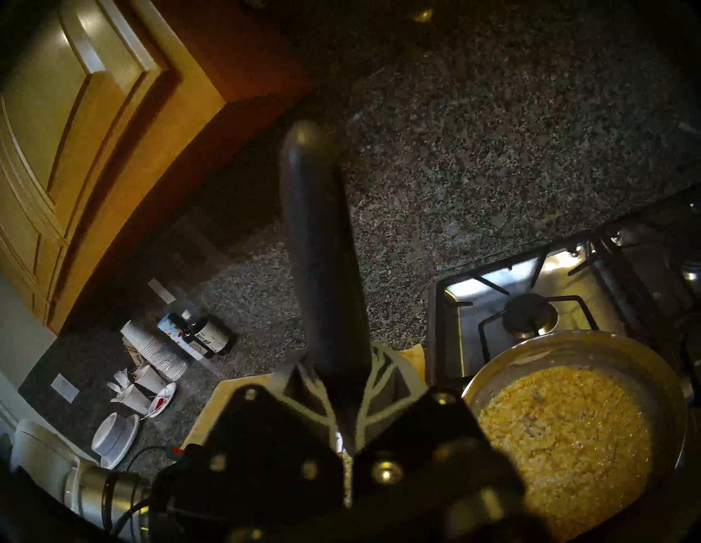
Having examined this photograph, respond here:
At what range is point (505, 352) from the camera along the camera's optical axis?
0.813 feet

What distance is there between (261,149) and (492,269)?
51.3cm

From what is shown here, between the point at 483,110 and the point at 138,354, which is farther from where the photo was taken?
the point at 138,354

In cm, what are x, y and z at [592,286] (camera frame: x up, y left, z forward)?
(-2.5, -36.9, 34.5)

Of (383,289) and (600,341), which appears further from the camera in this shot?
(383,289)

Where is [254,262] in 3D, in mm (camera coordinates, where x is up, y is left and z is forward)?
(20, 251, 724)

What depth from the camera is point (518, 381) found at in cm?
25.6

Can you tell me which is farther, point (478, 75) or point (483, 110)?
point (483, 110)

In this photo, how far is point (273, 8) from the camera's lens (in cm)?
35.0

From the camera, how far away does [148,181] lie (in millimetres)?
291

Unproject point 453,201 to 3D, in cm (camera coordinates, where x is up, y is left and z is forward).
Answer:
(13.3, -21.0, 50.9)

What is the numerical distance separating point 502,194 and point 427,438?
0.533 metres

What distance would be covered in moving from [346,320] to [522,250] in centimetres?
56.9

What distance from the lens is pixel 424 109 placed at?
0.424m

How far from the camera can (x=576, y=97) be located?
347mm

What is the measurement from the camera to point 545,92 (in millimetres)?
359

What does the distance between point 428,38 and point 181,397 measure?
1189mm

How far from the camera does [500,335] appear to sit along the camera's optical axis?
1.269ft

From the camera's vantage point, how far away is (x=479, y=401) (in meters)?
0.254

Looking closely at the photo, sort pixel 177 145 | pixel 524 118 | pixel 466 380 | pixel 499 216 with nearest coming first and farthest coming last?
pixel 177 145 < pixel 466 380 < pixel 524 118 < pixel 499 216

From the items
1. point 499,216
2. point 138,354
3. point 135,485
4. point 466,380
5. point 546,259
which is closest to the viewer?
point 135,485

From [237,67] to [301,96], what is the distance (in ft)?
0.656

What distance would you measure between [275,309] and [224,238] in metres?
0.271
